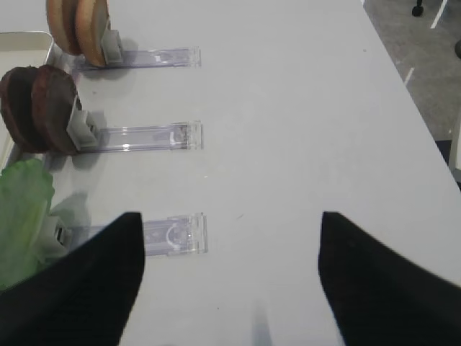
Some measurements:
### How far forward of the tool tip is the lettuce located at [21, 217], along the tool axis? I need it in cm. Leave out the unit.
14.0

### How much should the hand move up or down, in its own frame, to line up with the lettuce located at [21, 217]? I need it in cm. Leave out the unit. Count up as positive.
-7.5

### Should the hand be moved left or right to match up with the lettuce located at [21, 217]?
left

